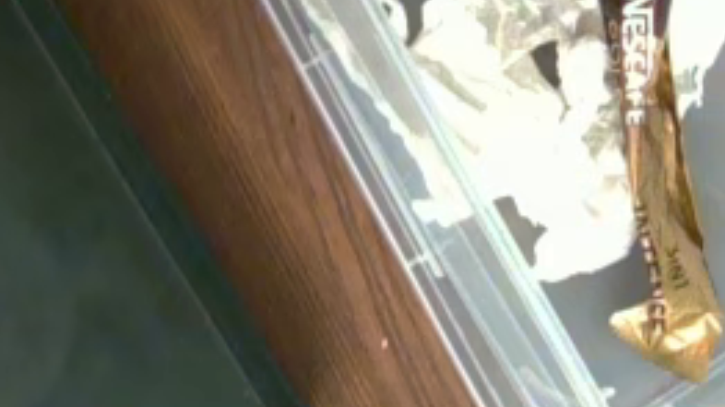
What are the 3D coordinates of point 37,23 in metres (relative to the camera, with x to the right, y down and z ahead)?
(-0.117, -0.064, 0.316)

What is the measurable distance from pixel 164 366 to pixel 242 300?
0.037 meters

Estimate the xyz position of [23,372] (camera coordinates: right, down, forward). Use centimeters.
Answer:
(-12.1, 6.0, 31.3)

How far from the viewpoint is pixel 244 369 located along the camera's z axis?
0.330m

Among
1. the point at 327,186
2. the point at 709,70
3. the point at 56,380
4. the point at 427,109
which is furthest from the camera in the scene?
the point at 709,70

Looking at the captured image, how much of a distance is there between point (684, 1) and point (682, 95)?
3.7 cm

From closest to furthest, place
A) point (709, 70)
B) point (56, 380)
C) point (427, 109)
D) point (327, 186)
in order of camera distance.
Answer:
point (427, 109)
point (56, 380)
point (327, 186)
point (709, 70)

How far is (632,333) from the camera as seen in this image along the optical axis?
35.5 centimetres

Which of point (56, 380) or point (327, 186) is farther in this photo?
point (327, 186)

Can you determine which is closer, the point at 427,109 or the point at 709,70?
the point at 427,109

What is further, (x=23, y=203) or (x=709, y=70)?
(x=709, y=70)

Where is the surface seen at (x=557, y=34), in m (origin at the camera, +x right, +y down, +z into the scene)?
(0.073, -0.064, 0.342)

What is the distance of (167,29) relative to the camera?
13.10 inches

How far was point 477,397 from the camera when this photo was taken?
354 millimetres

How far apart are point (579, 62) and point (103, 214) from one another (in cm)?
18.2

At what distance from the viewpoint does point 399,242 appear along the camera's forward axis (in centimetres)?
35.0

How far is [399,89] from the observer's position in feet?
0.896

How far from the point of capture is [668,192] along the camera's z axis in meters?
0.340

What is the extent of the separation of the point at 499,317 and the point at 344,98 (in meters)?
0.102

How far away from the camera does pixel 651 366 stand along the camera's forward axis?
36.6 cm

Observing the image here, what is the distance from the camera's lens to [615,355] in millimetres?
363

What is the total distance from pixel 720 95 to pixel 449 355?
158 mm

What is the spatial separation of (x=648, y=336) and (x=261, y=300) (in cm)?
15.0
